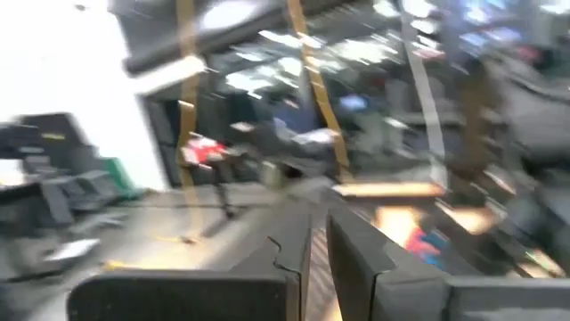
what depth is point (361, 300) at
6.8 cm.

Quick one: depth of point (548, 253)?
26.9 cm.

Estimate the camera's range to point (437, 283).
4.0 cm.

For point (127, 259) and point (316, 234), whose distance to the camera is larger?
Point (127, 259).

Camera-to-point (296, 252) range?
6.6 cm.

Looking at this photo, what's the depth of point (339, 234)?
8.3 cm.

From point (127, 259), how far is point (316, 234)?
279.7 cm.

